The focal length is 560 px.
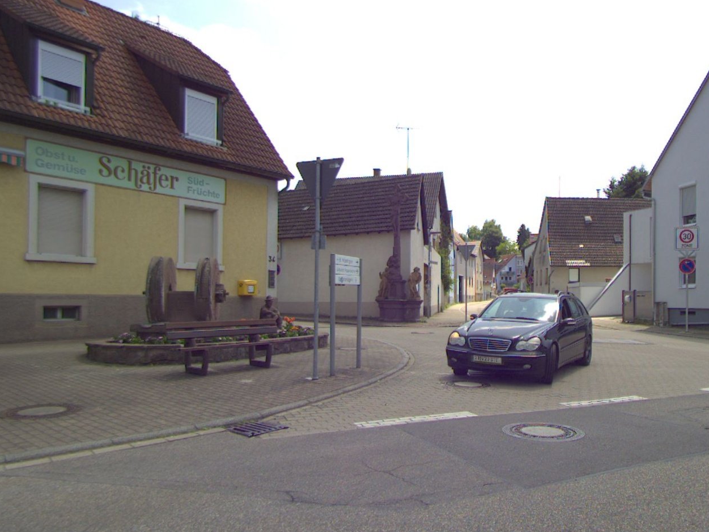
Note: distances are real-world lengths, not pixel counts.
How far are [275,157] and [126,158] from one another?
15.7 ft

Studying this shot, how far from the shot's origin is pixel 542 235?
47.0 meters

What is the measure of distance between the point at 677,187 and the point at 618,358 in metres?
16.5

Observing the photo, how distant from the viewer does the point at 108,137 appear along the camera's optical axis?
14.3 m

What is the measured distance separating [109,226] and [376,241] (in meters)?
13.5

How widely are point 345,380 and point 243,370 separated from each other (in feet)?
6.14

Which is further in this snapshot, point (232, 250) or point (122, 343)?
point (232, 250)

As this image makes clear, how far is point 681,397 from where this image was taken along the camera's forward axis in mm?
7189

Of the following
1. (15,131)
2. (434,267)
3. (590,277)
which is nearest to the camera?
(15,131)

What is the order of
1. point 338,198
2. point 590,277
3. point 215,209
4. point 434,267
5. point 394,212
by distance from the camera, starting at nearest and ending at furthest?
point 215,209 < point 394,212 < point 338,198 < point 590,277 < point 434,267

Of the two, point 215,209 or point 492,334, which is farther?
point 215,209

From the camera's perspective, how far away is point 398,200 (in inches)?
1048

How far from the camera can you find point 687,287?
22.7 metres

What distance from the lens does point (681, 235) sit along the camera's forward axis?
21.2 meters

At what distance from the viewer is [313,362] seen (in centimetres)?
986

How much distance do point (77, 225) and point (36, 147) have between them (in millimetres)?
1818

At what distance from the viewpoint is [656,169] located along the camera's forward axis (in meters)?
24.9

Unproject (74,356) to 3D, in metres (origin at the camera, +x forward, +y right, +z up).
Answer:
(10.48, -4.90, -1.56)

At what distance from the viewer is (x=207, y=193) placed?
16.4 meters

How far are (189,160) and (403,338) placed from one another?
24.7ft

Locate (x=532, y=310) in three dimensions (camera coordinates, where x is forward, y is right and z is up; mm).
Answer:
(11493, 3785, -904)

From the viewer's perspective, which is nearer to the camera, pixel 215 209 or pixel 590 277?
pixel 215 209

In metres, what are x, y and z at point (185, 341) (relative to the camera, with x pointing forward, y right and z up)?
(9.09, -2.62, -1.14)
